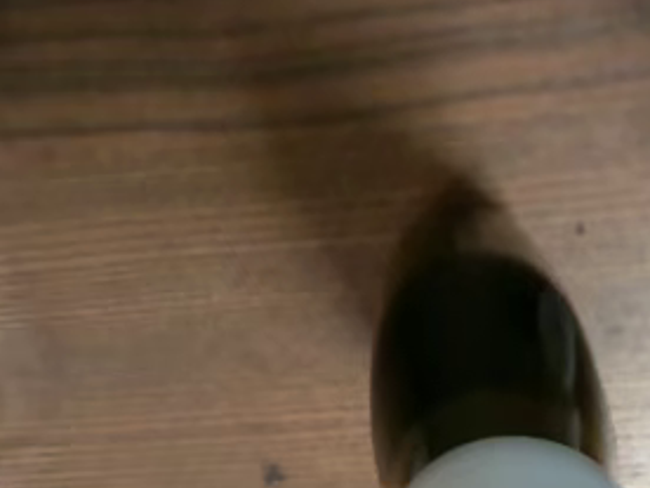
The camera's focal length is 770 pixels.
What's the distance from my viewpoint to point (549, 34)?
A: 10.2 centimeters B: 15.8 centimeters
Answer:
B
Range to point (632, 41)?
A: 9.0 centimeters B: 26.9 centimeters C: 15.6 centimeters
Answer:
C
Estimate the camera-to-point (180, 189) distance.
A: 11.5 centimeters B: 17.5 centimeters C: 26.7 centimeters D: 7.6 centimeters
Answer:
B
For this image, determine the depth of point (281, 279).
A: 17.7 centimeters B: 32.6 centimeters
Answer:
A
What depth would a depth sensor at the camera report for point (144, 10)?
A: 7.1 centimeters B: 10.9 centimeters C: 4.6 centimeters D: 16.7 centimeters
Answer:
D
